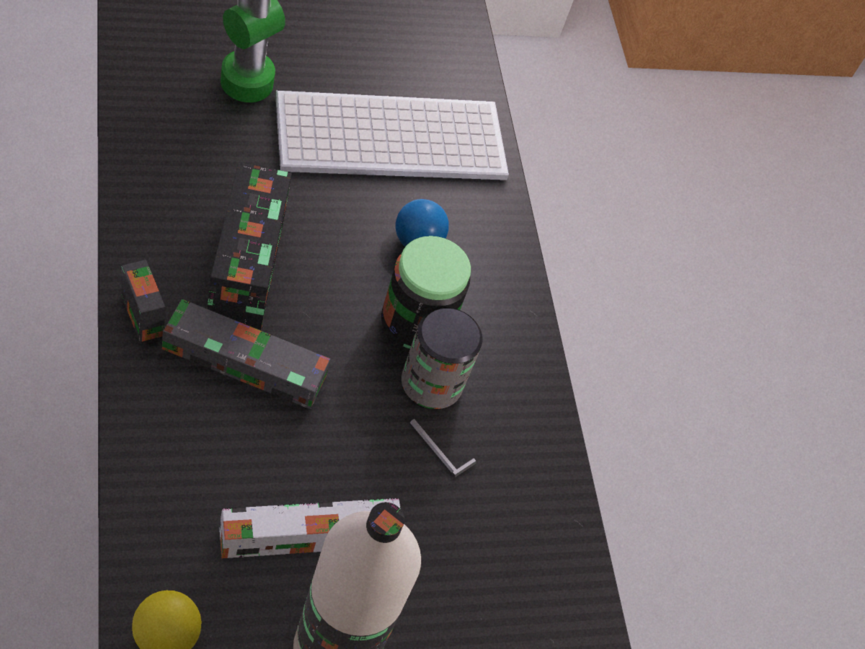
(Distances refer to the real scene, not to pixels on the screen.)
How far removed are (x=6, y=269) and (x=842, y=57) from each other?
1990 millimetres

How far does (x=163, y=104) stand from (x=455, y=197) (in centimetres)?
39.8

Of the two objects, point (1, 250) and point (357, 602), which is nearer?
point (357, 602)

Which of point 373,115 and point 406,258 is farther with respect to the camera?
point 373,115

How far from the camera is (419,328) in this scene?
1442 millimetres

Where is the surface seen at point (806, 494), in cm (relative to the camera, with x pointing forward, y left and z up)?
(250.1, -71.8, -32.6)

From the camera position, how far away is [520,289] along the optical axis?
5.373 feet

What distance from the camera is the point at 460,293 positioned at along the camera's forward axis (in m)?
1.484

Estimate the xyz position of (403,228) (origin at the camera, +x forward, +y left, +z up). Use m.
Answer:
(1.596, 0.036, 0.118)

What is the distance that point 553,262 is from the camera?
269.5cm

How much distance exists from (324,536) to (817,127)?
6.948ft

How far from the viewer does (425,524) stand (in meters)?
1.432

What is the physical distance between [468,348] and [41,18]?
5.733ft

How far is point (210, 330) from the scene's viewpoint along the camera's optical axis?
1.468 m

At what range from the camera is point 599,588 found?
1431mm

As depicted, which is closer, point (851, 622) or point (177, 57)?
point (177, 57)

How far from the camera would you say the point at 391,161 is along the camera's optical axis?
168.9cm
